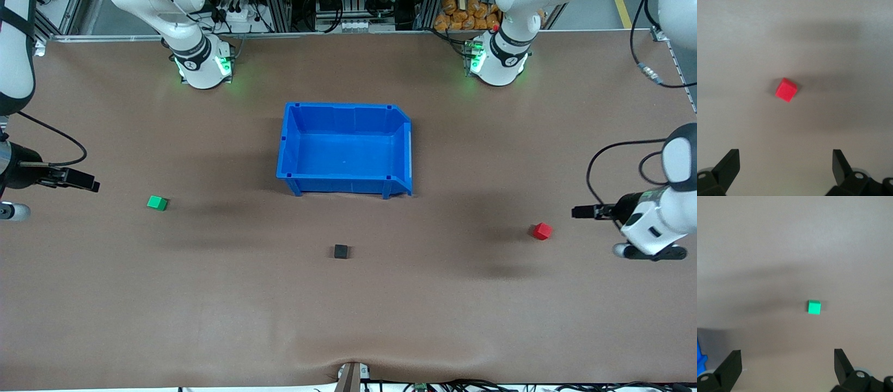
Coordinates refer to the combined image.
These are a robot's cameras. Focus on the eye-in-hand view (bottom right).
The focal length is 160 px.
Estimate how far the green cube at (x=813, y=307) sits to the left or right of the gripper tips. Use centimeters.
Just about 6 centimeters right.
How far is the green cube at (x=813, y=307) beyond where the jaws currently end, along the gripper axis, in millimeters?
334 millimeters ahead.
